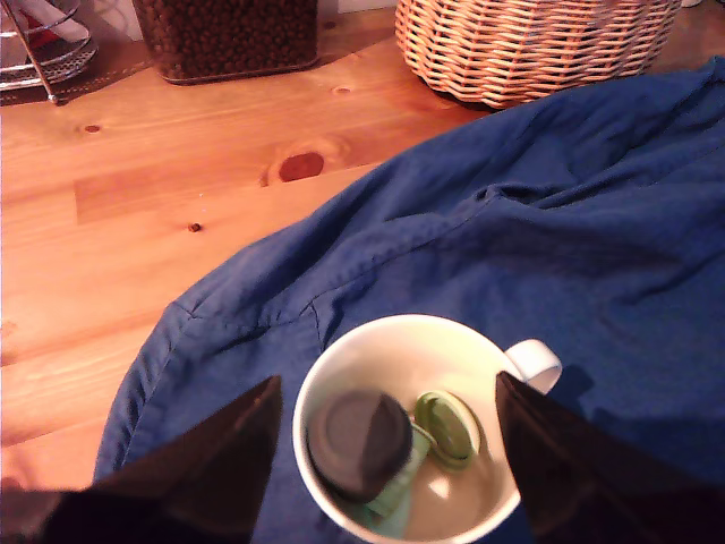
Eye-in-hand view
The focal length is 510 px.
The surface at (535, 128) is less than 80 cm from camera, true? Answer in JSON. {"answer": true}
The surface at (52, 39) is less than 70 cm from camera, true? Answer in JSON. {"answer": true}
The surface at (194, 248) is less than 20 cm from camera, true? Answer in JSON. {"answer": false}
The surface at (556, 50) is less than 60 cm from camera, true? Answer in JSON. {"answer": true}
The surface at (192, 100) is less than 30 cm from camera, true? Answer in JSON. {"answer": false}
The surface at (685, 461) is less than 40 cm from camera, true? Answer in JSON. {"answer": true}
